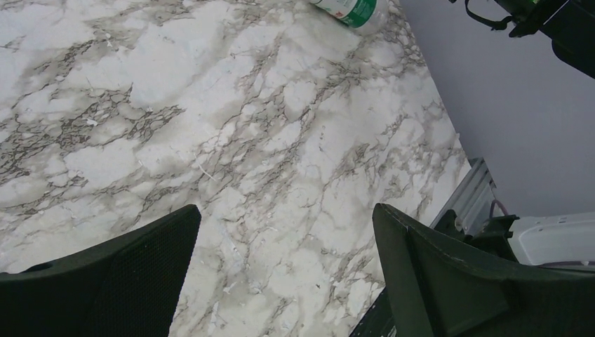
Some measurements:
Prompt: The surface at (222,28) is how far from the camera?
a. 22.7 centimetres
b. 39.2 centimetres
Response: b

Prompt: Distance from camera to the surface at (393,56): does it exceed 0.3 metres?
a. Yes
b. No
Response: a

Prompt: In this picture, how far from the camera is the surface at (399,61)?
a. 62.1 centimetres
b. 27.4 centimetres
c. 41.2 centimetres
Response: a

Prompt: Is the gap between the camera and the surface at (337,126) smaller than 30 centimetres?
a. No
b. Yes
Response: a

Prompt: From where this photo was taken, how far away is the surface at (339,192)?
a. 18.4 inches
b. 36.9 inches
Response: a

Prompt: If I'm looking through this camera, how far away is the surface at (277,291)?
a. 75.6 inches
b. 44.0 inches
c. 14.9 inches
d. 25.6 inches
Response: c

